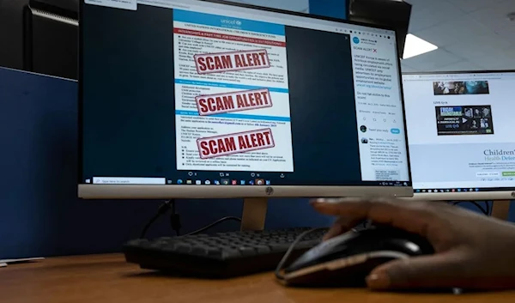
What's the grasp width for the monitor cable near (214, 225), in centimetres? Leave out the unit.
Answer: 0.6
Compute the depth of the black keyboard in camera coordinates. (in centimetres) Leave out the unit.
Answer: 78.8
